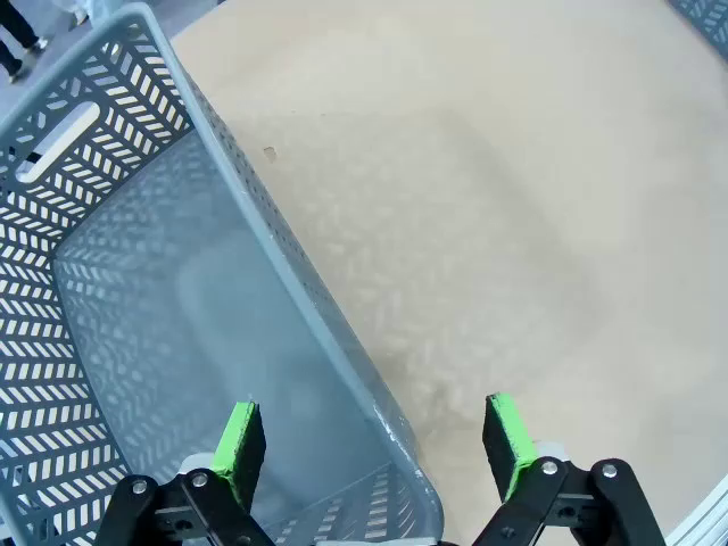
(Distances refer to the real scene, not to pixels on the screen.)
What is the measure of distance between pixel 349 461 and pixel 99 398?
0.201 meters

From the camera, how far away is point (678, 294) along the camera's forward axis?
0.741 feet

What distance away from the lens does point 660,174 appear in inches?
9.47

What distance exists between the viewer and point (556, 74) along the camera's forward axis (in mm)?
264

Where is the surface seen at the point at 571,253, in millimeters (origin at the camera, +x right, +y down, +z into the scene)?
(135, -14, 242)

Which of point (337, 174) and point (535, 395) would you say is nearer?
point (535, 395)

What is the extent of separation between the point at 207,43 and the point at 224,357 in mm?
275

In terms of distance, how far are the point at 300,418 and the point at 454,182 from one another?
0.180m

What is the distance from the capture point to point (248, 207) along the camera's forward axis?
5.42 inches

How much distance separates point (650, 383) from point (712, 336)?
68 millimetres

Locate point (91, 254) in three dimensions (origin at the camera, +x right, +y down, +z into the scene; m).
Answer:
(-0.222, -0.017, 0.286)

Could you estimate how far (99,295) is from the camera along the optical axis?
0.279 metres

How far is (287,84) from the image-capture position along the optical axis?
0.292 m

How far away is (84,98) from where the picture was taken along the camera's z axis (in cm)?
20.4

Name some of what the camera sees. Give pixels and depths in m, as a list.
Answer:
- grey lattice basket [138, 226]: 0.283 m

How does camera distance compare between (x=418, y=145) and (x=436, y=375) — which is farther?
(x=418, y=145)

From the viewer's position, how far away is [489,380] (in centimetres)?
23.7
